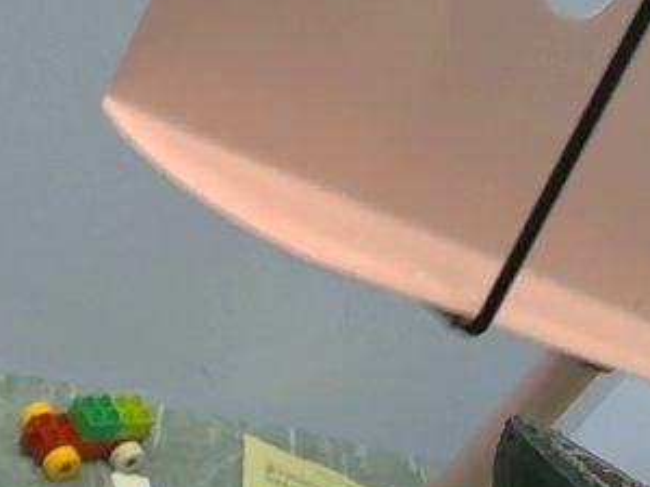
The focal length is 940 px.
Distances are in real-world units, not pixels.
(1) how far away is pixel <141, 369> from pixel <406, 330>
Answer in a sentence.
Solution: The 3D distance between pixel <406, 330> and pixel <141, 369> comes to 10.3 in.
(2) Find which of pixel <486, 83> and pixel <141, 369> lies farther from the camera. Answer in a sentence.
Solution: Between pixel <486, 83> and pixel <141, 369>, the greater distance from the camera belongs to pixel <141, 369>.
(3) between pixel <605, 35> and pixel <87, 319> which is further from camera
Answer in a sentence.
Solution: From the camera's viewpoint, the farther of pixel <605, 35> and pixel <87, 319> is pixel <87, 319>.
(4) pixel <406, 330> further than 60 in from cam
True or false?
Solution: false
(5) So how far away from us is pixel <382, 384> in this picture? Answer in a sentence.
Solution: From the lens, pixel <382, 384> is about 37.8 in away.
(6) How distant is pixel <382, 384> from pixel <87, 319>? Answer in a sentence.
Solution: Going straight from pixel <87, 319> to pixel <382, 384> covers 12.7 in.
